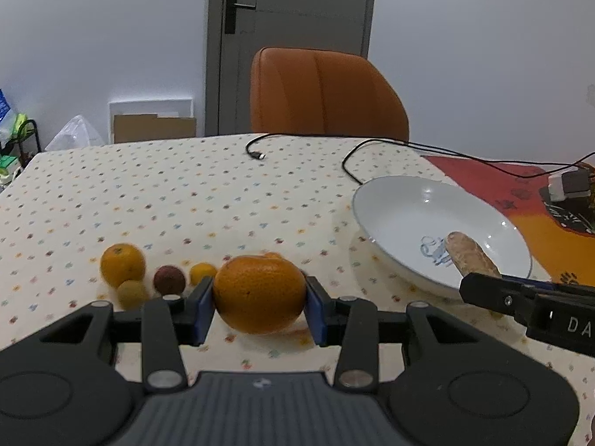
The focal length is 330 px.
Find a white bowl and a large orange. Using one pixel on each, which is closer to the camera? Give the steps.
White bowl: at (407, 215), depth ≈ 36.1 cm
Large orange: at (258, 292), depth ≈ 12.9 cm
Depths: 12.9 < 36.1
Closer: large orange
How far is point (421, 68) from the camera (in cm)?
123.0
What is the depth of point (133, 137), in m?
1.628
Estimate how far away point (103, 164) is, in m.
0.453
